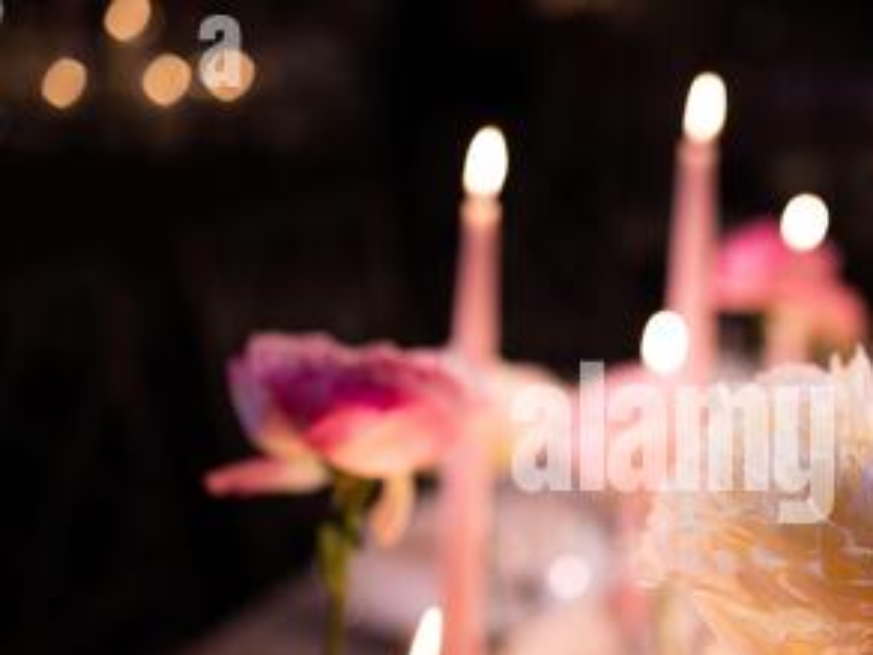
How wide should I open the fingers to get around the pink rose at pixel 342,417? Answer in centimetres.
Around 6.6 centimetres.
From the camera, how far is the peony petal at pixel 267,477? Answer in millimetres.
Around 779 millimetres.
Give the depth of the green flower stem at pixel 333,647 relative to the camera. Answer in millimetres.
Around 741 millimetres.
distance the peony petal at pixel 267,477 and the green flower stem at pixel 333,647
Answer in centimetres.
Around 6.9 centimetres.
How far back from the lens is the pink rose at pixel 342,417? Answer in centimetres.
Around 73.6 centimetres.
